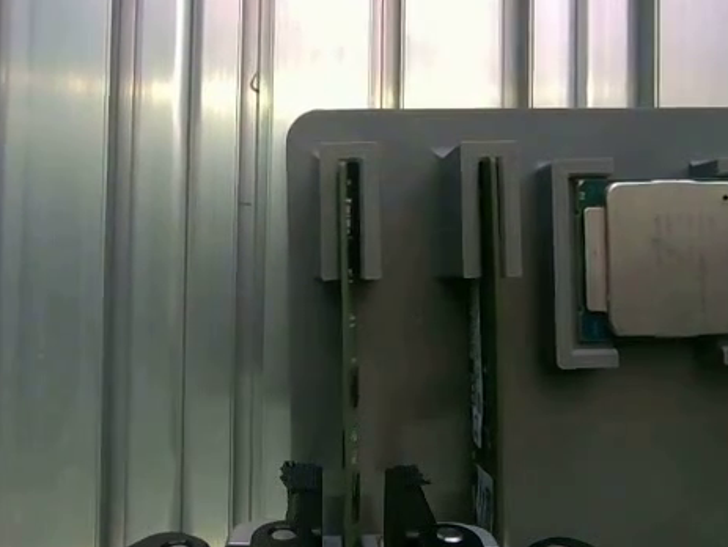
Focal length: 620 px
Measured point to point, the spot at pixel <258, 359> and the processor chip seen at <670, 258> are 12 cm apart.
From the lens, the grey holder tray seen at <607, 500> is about 19 cm away.
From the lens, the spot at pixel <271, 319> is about 18 cm away.
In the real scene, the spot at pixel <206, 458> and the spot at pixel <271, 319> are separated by 5 cm, point to point.
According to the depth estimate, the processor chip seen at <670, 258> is 17 cm from the camera.
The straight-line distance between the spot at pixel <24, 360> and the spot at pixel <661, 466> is 19 cm.
